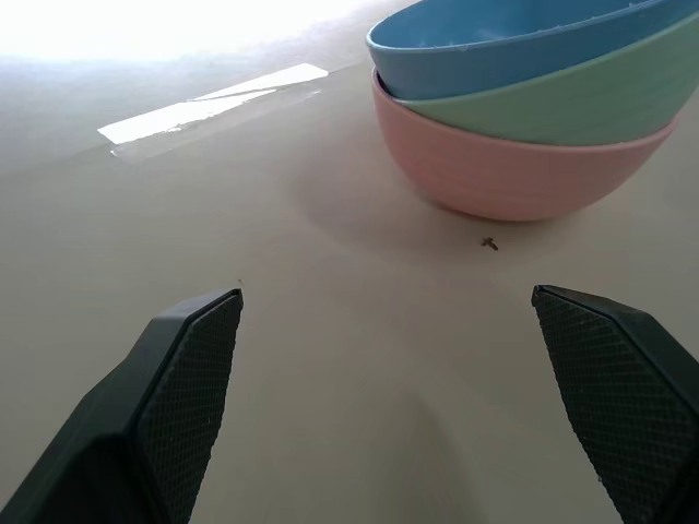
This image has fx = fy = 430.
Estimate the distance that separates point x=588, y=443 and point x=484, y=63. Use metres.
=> 0.114 metres.
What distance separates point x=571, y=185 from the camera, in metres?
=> 0.165 metres.
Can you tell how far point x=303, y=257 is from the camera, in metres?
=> 0.185 metres.
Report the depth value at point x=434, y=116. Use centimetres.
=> 16.1 centimetres.
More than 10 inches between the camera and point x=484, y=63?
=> No.
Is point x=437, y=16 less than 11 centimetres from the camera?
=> No.
